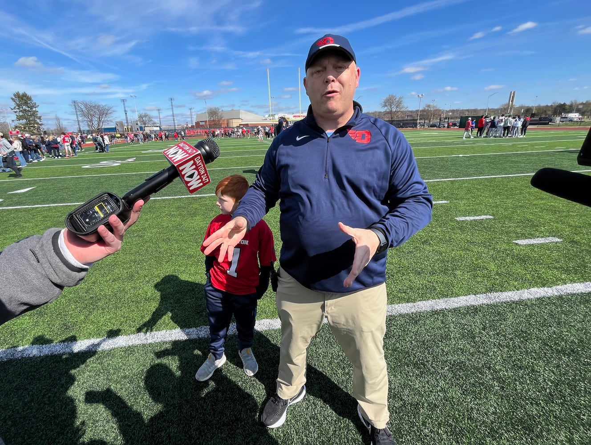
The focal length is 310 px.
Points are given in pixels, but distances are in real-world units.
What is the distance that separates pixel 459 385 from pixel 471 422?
0.29 m

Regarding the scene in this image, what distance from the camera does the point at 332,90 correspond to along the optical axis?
1774 mm

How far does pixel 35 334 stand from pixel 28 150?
24.1 meters

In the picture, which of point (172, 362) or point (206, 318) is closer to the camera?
point (172, 362)

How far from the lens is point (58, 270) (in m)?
1.13

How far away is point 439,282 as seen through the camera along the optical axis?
363cm

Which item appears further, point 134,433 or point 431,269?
point 431,269

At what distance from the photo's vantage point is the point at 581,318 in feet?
9.57

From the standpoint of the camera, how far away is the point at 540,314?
9.83 ft

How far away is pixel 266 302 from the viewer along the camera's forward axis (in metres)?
3.47

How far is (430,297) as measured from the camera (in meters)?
3.35

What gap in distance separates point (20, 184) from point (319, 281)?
14037mm

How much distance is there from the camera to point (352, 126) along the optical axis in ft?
6.00

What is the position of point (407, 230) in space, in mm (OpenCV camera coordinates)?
(570, 42, 1575)

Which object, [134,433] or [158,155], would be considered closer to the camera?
[134,433]

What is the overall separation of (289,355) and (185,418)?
2.83 feet

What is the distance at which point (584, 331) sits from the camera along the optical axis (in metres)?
2.77

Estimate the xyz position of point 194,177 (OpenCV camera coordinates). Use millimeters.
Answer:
(-564, -252, 1722)

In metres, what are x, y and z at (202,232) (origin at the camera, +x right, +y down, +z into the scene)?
(-1.68, 0.18, 5.57)

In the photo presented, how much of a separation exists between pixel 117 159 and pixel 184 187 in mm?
12803

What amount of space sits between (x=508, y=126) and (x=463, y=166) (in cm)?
1645

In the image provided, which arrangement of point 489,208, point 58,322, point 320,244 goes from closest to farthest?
point 320,244
point 58,322
point 489,208

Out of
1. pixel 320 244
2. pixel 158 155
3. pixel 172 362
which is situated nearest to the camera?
pixel 320 244
